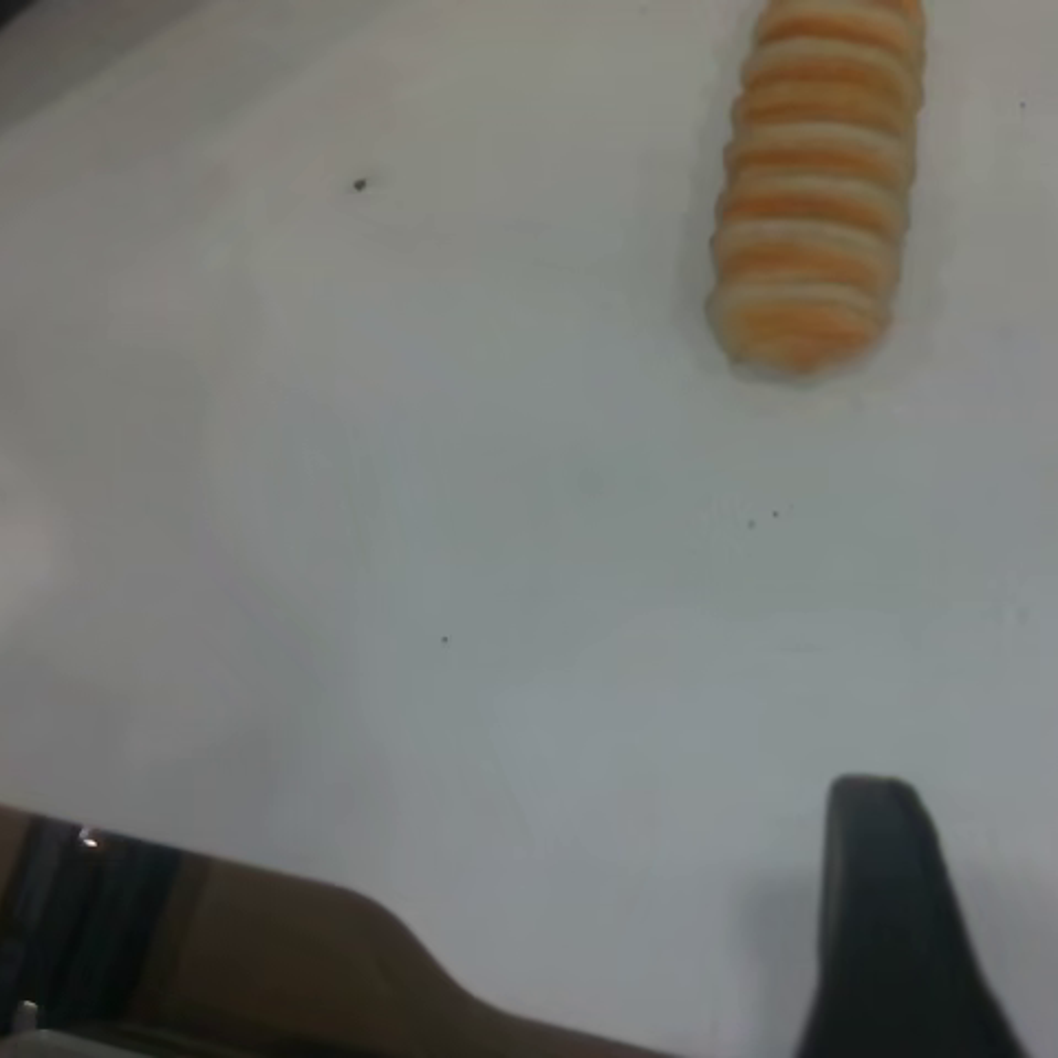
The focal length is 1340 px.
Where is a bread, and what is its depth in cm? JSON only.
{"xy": [821, 155], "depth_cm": 44.1}
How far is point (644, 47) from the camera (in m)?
0.50
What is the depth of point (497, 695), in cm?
44.6
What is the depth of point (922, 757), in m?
0.43
